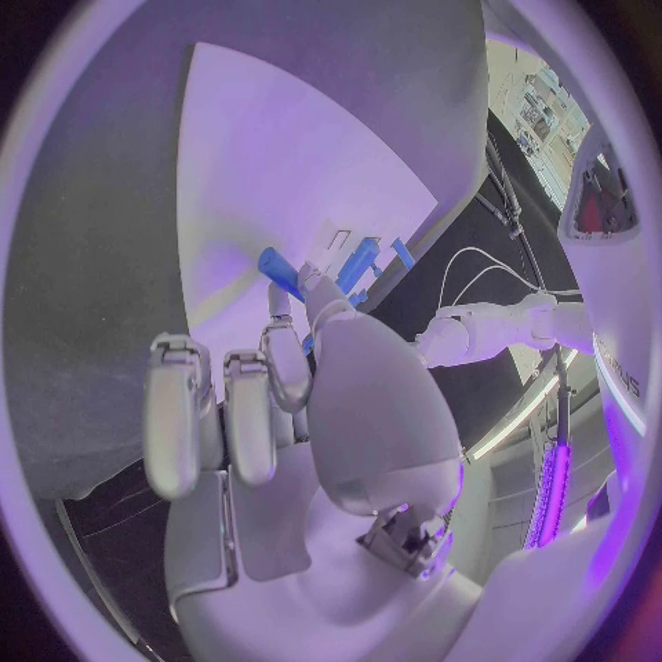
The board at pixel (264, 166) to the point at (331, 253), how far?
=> 0.094 meters
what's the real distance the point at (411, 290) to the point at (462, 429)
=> 0.786 meters
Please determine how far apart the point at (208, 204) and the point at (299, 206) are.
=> 0.059 meters
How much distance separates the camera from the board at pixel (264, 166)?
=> 0.075 meters
